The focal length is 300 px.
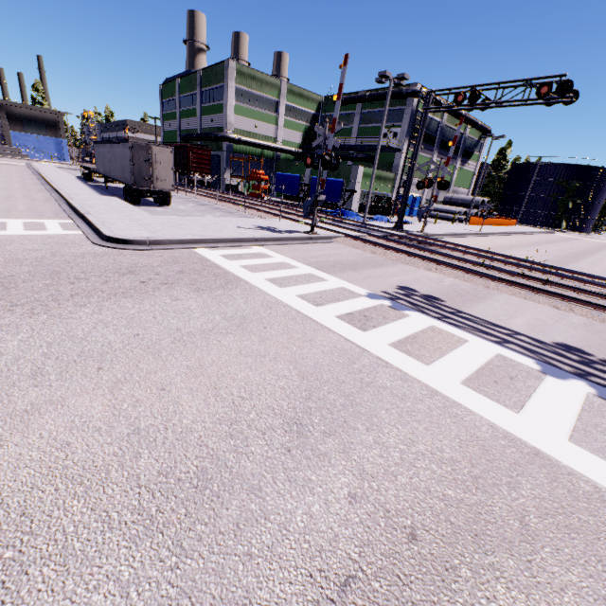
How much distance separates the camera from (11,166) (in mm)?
38938

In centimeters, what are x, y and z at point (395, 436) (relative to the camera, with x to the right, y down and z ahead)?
(111, 160, 365)

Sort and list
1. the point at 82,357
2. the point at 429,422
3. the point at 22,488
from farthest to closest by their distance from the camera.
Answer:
the point at 82,357, the point at 429,422, the point at 22,488

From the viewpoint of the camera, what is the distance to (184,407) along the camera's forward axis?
3658mm

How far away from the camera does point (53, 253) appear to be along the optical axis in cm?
846

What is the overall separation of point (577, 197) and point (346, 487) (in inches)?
3200

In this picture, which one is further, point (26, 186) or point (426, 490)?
point (26, 186)

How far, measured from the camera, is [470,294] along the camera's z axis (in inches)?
384

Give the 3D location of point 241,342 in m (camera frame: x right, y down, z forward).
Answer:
(-1.06, 0.68, 5.25)

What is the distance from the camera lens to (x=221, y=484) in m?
2.82

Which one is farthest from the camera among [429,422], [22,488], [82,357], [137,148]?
[137,148]

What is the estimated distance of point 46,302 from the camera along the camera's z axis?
5715mm

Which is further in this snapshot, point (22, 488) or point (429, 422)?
point (429, 422)

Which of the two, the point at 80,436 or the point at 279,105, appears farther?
the point at 279,105

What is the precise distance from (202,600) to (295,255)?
10649mm

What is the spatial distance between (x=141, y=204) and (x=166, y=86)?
43.6 metres

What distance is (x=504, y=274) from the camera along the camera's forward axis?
513 inches

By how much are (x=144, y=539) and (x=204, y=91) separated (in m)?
52.2

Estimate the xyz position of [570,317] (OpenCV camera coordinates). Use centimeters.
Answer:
(781, 43, 884)

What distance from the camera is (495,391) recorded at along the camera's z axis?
480 centimetres

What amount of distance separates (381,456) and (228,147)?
145 feet

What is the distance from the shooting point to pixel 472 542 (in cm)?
262

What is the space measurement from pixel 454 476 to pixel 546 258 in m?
23.2
